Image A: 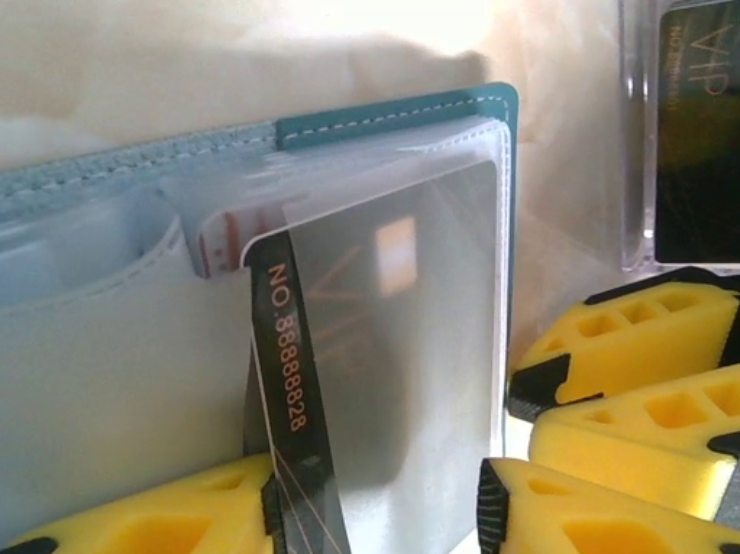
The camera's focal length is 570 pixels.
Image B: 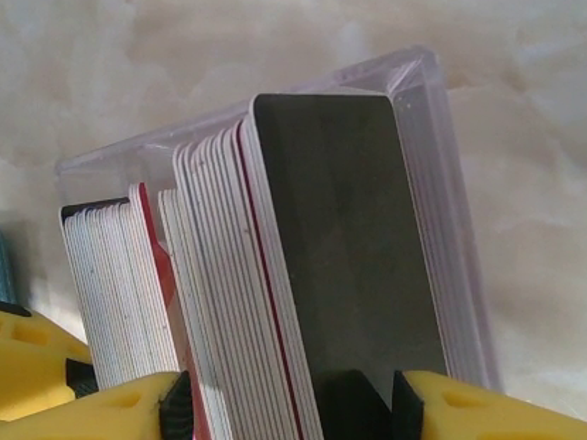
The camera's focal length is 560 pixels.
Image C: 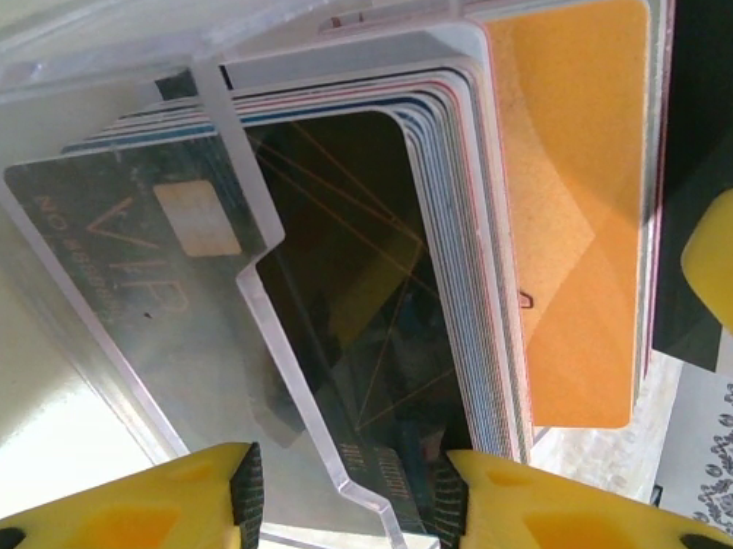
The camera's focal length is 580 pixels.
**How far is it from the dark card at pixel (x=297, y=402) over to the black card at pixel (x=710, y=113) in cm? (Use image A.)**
roughly 15.6 cm

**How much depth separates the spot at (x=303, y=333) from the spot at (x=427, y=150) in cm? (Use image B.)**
Looks like 6.0 cm.

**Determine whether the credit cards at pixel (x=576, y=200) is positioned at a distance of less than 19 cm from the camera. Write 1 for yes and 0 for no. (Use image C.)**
1

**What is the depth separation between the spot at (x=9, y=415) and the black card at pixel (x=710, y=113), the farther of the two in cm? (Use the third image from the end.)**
About 10.1 cm further away.

